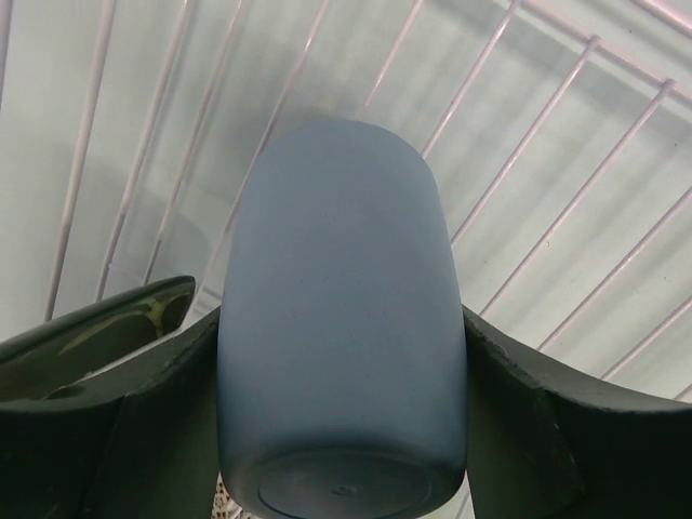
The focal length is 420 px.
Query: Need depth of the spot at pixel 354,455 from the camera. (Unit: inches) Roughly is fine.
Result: Its depth is about 3 inches.
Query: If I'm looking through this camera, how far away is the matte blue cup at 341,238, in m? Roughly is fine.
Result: 0.10 metres.
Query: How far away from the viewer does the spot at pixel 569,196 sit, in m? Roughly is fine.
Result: Maybe 0.18 metres.
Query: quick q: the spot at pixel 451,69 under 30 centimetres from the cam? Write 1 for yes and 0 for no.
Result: 1
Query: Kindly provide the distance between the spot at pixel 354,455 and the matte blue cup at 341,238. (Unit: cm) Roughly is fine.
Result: Approximately 5 centimetres.
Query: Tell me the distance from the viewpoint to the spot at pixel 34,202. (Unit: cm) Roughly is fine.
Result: It's about 24 centimetres away.
